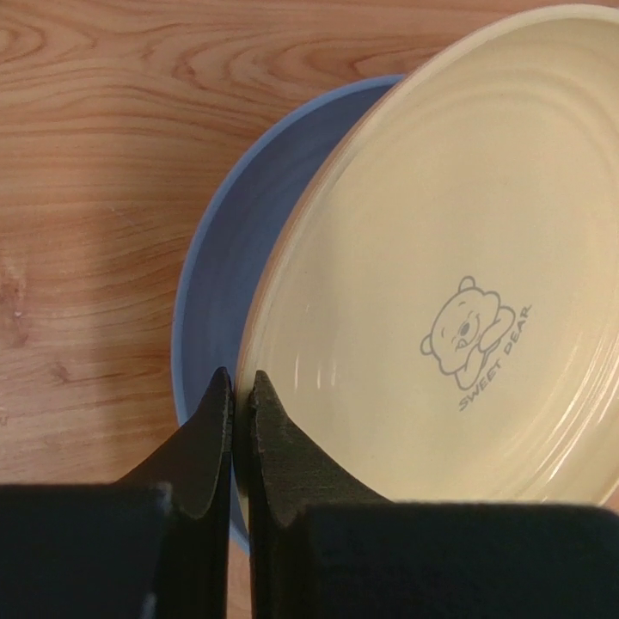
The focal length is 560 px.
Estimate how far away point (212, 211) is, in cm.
18.9
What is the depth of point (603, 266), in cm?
18.6
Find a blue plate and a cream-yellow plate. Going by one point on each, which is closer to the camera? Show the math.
Blue plate: at (259, 192), depth ≈ 20.3 cm
Cream-yellow plate: at (484, 289), depth ≈ 17.0 cm
Depths: 17.0 < 20.3
Closer: cream-yellow plate
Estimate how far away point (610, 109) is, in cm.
16.1
